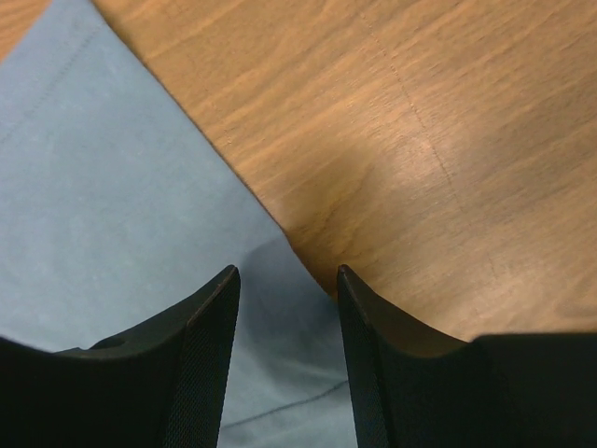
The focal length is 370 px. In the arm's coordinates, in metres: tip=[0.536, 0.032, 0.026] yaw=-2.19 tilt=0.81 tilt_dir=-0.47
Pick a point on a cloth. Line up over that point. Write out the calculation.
Cloth: at (123, 210)
Going straight down, the gripper lands at: (289, 270)
Offset right in the image ~ -0.075 m
Offset up in the image ~ 0.026 m
Image right, in the arm's axes = (cos(yaw), sin(yaw)) = (cos(-2.19), sin(-2.19)) = (-0.580, -0.814)
Image up, in the arm's axes = (-sin(yaw), cos(yaw)) = (0.814, -0.580)
Move = offset right * image right + offset up * image up = -0.075 * (-0.580, -0.814) + 0.026 * (0.814, -0.580) = (0.065, 0.046) m
Target = tip + move = (0.536, 0.032) + (0.065, 0.046) = (0.601, 0.078) m
Length of the move = sqrt(0.065**2 + 0.046**2) = 0.080 m
Lined up to begin with (within 0.02 m)? 0.080 >= 0.02, so no
